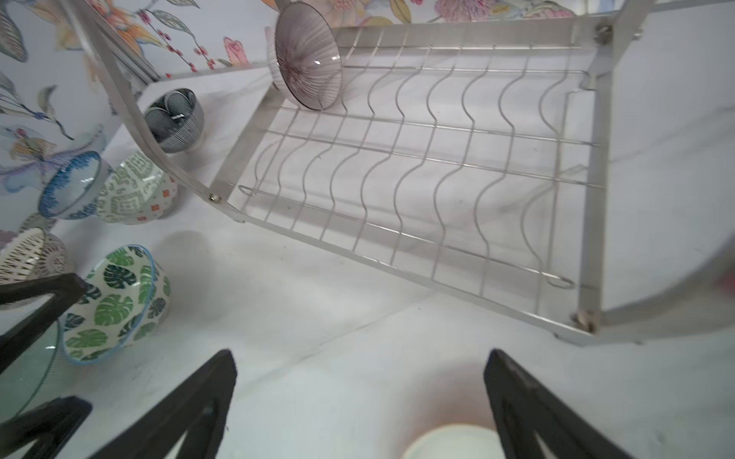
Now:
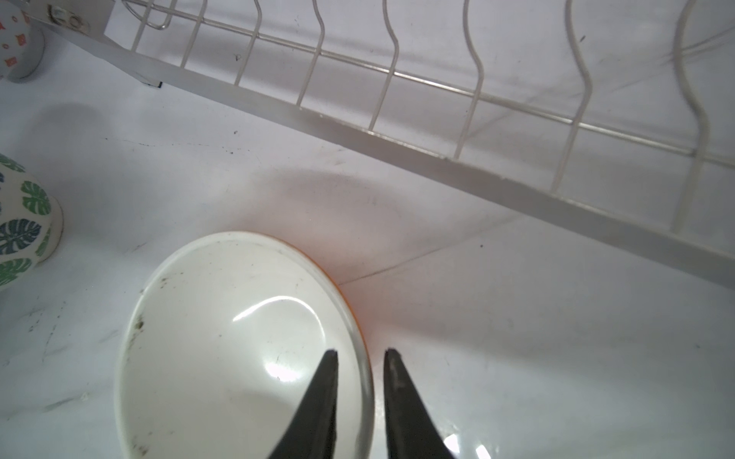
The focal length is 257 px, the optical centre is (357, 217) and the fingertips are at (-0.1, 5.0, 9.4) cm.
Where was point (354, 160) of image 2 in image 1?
[348, 262]
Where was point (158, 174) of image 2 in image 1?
[236, 271]
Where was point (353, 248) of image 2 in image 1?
[350, 312]
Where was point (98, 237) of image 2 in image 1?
[191, 312]
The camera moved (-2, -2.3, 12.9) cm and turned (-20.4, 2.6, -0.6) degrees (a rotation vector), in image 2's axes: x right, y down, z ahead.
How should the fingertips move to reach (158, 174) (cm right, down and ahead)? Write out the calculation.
Match in image 1: (236, 271)
Lens distortion: small
With the camera's turn undone = (236, 271) rotated by (20.4, -2.6, 0.6) degrees = (223, 177)
Shift in x = 223 - 158 = 65 px
Pixels from centre = 223 - 357 = -134 px
Depth = (focal length · move right - pixels from centre · move ahead) / shift = (257 · (-2) - (-134) · 12.9) / 65 = (-514 - (-1728.6)) / 65 = 1214.6 / 65 = 18.7 cm
Right of the camera ≈ -14.5 cm
Down from the camera ≈ -3.0 cm
From the fingertips = (right, down, depth) - fingertips = (-14.5, -3.0, 18.7) - (-0.1, 5.0, 9.4) = (-14.4, -8.0, 9.3) cm
Between the fingers? no
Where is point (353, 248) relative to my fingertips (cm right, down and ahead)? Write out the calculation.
Match in image 1: (350, 312)
Lens distortion: small, but non-square pixels can throw off triangulation
Depth by eye ≈ 15.3 cm
Right of the camera ≈ -0.2 cm
Down from the camera ≈ 1.7 cm
From the fingertips = (right, down, depth) - fingertips = (-0.2, 1.7, 15.3) - (-0.1, 5.0, 9.4) = (-0.1, -3.3, 5.9) cm
Between the fingers? no
